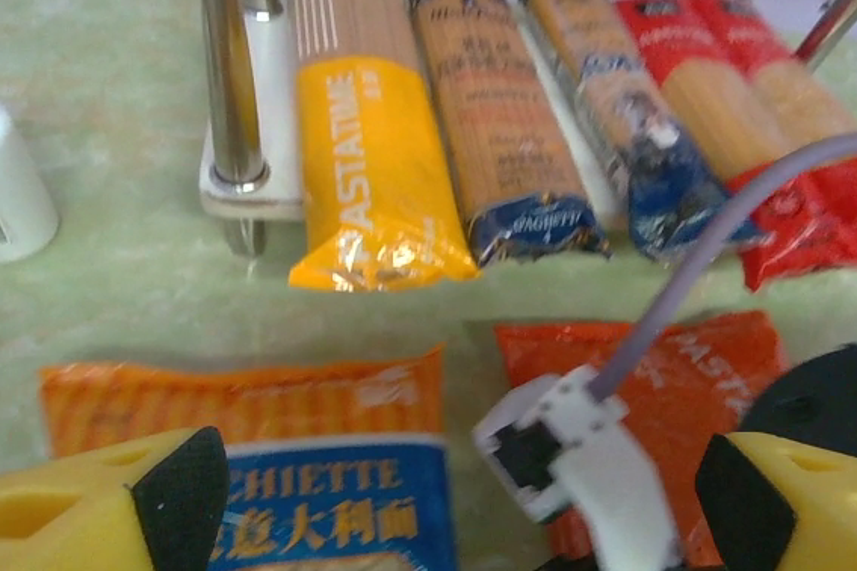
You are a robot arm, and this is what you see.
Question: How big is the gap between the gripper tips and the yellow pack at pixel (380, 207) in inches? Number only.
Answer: 7.8

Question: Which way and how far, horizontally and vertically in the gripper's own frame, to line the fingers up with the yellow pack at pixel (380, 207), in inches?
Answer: 1.7 left, 2.1 down

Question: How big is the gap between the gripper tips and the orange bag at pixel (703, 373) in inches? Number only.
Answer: 10.5

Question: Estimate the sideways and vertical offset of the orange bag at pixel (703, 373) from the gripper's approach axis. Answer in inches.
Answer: 5.1 right, 5.9 down

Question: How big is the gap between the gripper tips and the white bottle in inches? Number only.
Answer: 12.6

